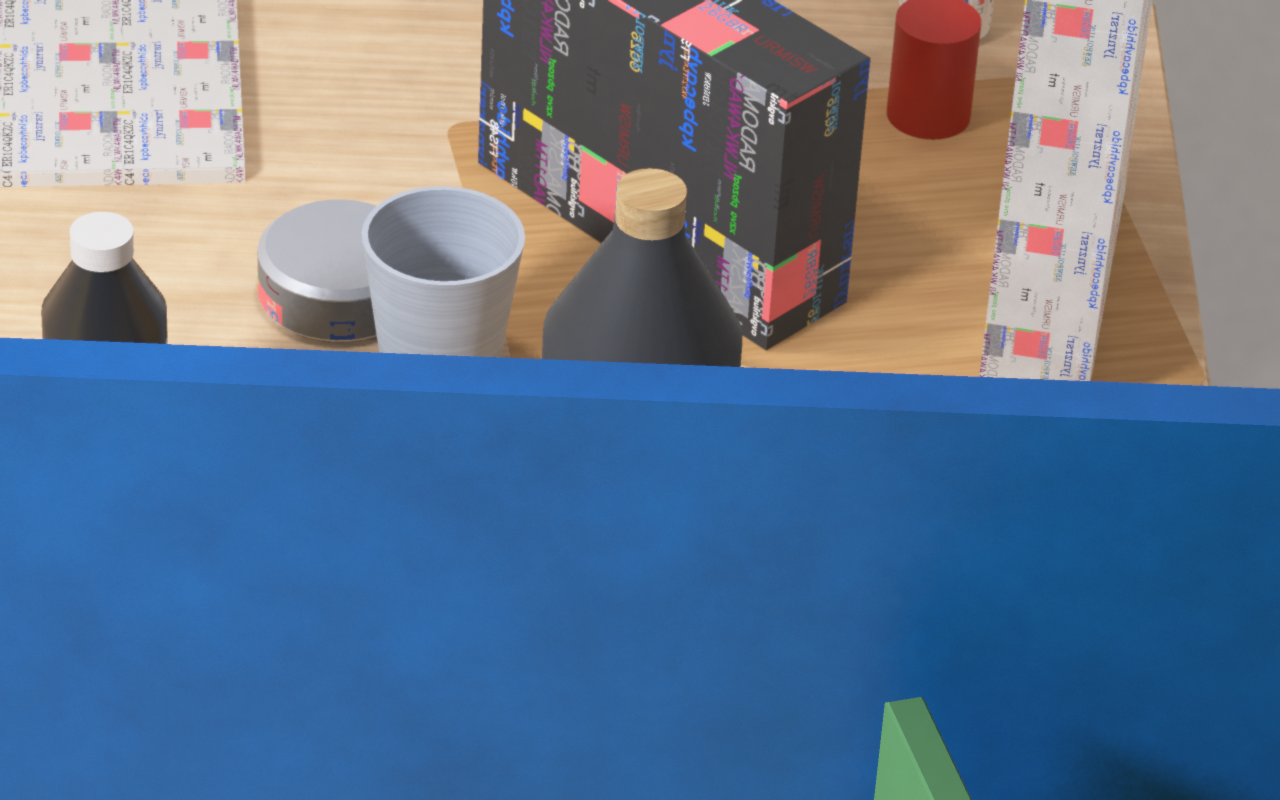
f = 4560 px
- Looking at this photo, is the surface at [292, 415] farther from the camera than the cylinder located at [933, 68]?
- no
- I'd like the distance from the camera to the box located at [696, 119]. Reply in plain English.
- I'd say 233 cm.
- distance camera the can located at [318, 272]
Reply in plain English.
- Roughly 235 cm from the viewpoint.
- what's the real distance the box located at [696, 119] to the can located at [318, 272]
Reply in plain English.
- About 21 cm, straight-line.
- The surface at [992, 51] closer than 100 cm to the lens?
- no
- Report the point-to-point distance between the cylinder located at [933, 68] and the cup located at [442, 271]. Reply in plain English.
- roughly 33 cm
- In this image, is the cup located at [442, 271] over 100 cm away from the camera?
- yes
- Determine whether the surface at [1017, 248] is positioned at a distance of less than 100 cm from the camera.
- no
